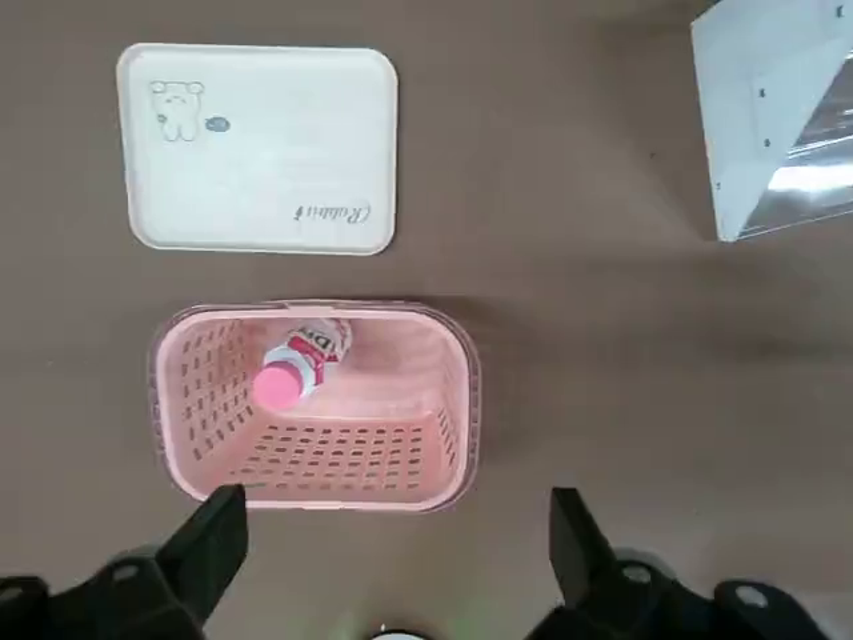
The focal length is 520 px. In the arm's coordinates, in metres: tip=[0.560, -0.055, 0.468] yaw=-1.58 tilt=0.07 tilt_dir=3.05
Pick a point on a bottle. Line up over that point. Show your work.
Bottle: pixel (297, 366)
Going straight down, the gripper lands at: (427, 318)
Gap right in the picture: about -0.111 m
Gap up in the picture: about -0.038 m
Picture right, in the arm's axes = (cos(yaw), sin(yaw)) = (cos(-1.58), sin(-1.58)) = (-0.009, -1.000)
Picture up, in the arm's axes = (-sin(yaw), cos(yaw)) = (1.000, -0.009)
Move = gap right * picture right + gap up * picture up = -0.111 * (-0.009, -1.000) + (-0.038) * (1.000, -0.009) = (-0.037, 0.111) m
Goal = tip + move = (0.560, -0.055) + (-0.037, 0.111) = (0.523, 0.056) m
Distance to move = sqrt((-0.037)^2 + 0.111^2) = 0.117 m
Lined up before moving (within 0.02 m)? 0.117 >= 0.02, so no
